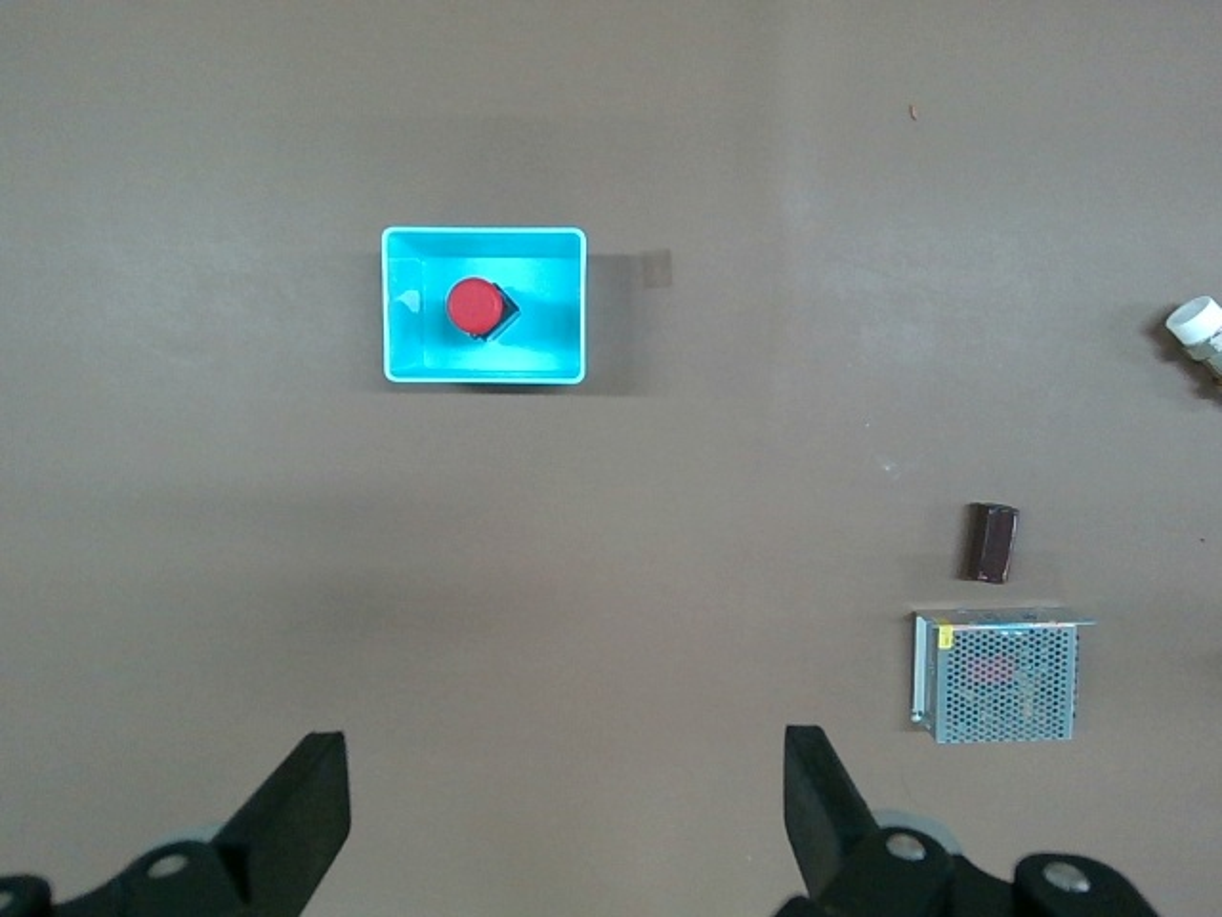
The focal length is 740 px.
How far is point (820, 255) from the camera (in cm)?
58.1
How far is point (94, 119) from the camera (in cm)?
57.8
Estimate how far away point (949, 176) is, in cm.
57.1
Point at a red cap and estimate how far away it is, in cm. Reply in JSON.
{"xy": [478, 304], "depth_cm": 51.2}
